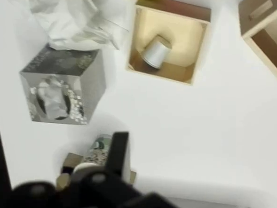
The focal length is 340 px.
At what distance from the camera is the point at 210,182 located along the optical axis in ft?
2.824

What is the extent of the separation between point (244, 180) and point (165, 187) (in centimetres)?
20.4

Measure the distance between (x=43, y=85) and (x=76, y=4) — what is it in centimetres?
15.4

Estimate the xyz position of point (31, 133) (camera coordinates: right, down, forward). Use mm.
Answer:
(-272, 74, 893)

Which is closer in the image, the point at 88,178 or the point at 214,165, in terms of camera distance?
the point at 88,178

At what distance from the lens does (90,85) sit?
65.8cm

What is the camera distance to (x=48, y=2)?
60.7 cm

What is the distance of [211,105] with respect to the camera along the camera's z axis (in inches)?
28.88

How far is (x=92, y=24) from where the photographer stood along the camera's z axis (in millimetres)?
649

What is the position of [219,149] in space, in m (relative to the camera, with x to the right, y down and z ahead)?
(0.189, 0.106, 0.797)

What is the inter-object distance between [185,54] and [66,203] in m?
0.588

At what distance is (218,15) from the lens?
2.042ft

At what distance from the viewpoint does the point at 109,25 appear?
2.206ft

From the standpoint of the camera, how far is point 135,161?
0.874m

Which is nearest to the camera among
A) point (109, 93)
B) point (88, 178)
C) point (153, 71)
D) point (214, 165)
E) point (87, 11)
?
point (88, 178)

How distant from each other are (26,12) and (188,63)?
0.339 m

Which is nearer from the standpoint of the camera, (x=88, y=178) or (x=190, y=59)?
(x=88, y=178)

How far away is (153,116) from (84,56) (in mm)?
217

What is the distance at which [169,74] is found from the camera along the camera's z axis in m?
0.673

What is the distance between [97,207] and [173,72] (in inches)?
22.97

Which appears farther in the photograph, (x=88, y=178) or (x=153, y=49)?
(x=153, y=49)

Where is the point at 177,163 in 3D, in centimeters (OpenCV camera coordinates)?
(9.6, 14.7, 84.9)

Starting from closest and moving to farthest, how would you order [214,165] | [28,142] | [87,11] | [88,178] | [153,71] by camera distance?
[88,178] < [87,11] < [153,71] < [214,165] < [28,142]
